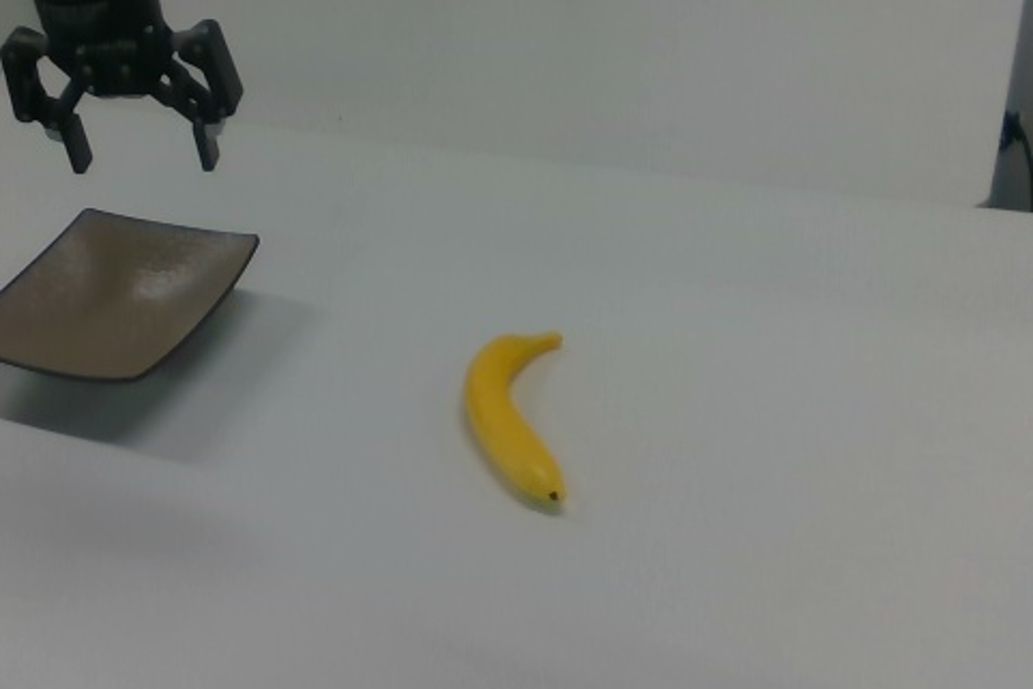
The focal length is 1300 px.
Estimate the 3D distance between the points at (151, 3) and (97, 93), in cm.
7.9
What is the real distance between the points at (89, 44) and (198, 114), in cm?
8.8
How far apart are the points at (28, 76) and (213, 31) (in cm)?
12.9
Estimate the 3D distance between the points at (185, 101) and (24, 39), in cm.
11.3
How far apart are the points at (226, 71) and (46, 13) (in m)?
0.12
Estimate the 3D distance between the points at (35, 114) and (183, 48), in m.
0.12
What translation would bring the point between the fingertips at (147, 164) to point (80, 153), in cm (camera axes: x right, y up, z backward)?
-4.5, 0.7, 0.2
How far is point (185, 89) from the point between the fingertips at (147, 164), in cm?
6.7
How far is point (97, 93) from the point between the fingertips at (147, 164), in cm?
6.7
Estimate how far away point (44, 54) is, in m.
0.85
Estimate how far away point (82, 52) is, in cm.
83.4
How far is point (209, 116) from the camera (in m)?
0.86
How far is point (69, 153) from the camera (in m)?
0.89
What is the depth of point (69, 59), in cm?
83.9
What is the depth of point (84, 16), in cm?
78.7
